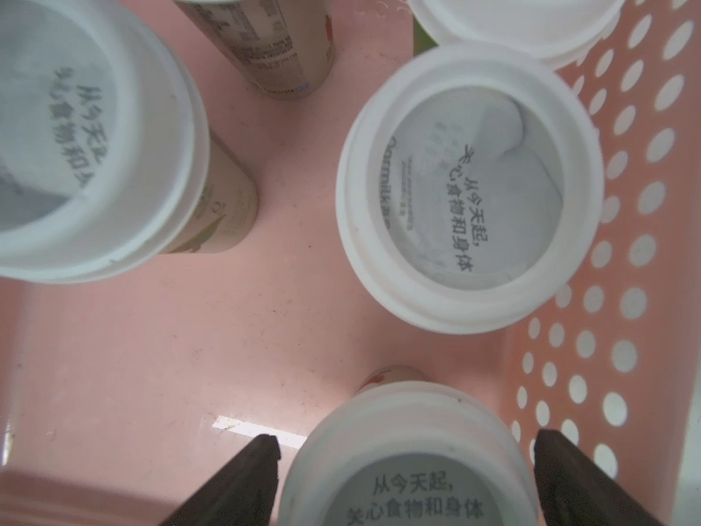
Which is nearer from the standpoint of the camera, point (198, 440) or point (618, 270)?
point (618, 270)

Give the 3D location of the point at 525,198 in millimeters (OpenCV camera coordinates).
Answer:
(50, -17, 78)

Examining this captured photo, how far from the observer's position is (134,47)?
0.080 m

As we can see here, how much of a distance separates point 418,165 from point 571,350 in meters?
0.088

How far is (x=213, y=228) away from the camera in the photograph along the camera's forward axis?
116mm

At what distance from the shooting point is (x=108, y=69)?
80mm

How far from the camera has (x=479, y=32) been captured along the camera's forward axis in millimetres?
78

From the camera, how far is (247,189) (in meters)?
0.136

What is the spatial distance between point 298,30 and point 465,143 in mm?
75

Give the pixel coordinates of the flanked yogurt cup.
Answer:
(411, 482)

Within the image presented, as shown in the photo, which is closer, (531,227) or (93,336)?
(531,227)

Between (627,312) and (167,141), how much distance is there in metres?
0.140

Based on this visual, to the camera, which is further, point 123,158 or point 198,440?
point 198,440

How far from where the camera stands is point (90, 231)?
0.260ft

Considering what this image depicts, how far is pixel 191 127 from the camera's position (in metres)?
0.087

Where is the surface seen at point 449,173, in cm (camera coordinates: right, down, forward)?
(2.9, -2.4, 8.2)

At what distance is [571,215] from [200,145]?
10.1 centimetres

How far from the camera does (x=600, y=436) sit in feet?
0.271
